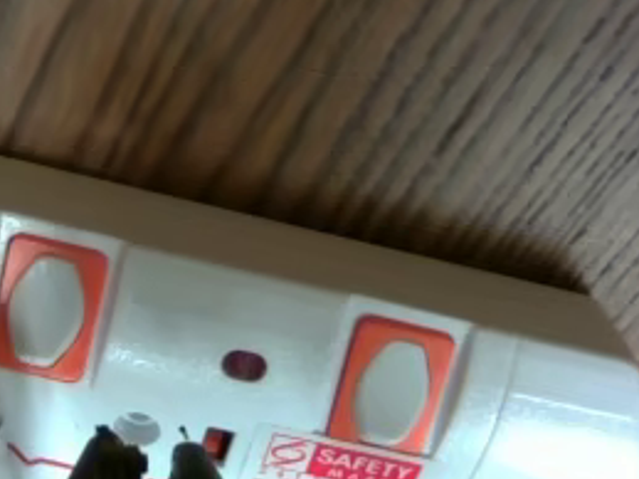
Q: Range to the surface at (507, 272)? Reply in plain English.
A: Relative to the camera, the surface at (507, 272) sits at a depth of 0.15 metres.
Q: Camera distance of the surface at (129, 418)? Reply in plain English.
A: The surface at (129, 418) sits 0.13 metres from the camera.
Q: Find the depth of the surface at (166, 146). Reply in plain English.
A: The range from the camera to the surface at (166, 146) is 0.13 metres.
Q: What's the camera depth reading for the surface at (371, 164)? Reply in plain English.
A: The surface at (371, 164) appears at a camera distance of 0.14 metres.
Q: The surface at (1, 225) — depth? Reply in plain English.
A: The surface at (1, 225) sits 0.11 metres from the camera.
